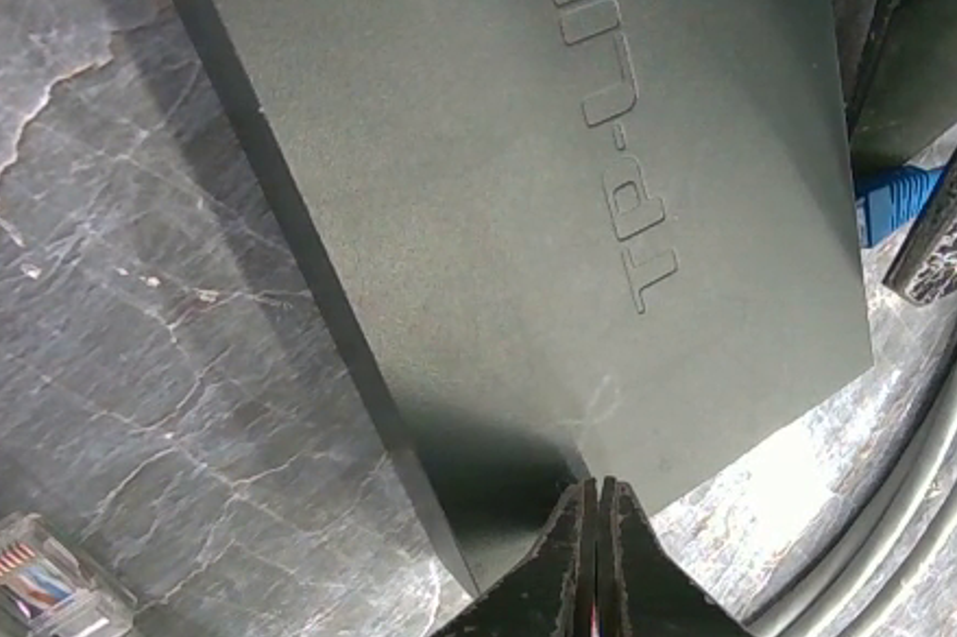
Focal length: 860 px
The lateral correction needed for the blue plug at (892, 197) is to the right.
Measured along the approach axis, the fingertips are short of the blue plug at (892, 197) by 73 millimeters.
